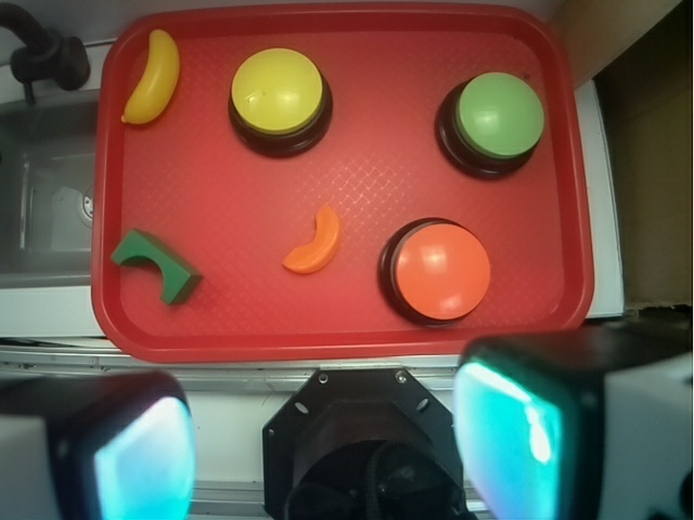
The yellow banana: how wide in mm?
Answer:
27 mm.
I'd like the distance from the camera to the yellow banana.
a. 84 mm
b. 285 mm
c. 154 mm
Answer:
b.
